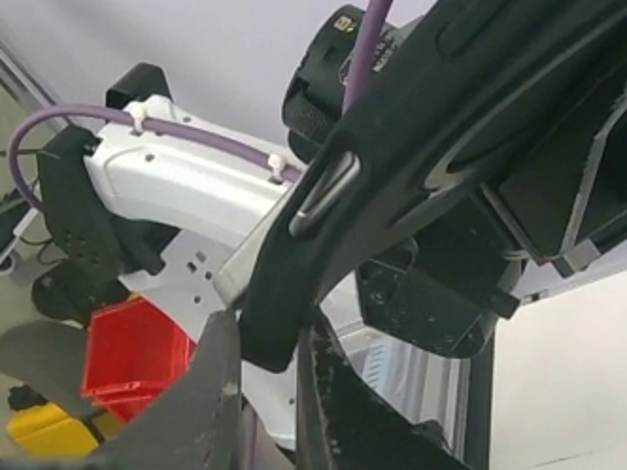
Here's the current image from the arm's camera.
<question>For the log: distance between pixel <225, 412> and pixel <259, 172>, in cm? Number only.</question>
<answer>29.2</answer>
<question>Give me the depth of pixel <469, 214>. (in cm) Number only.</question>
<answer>29.7</answer>
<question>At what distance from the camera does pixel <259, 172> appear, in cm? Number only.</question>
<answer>37.9</answer>
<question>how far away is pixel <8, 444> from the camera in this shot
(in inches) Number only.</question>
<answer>112.9</answer>
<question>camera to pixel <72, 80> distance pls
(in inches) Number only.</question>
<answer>33.1</answer>
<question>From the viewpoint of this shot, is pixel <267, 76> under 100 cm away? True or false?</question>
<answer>true</answer>
